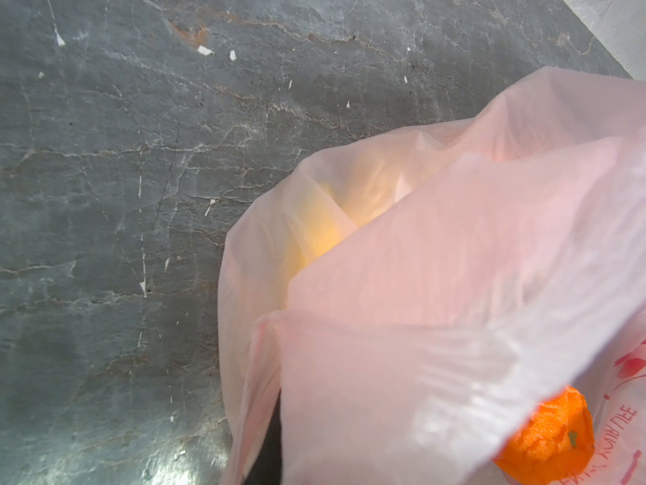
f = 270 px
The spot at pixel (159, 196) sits 11.8 cm from the camera.
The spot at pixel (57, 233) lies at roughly 10.1 cm from the camera.
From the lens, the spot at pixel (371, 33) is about 18.6 cm away.
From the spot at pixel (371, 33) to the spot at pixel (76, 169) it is 19.0 cm.
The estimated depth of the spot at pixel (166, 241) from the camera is 11.9 cm.
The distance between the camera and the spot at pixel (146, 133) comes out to 11.8 cm.
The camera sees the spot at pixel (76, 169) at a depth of 10.5 cm.
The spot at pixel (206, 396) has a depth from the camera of 12.2 cm.
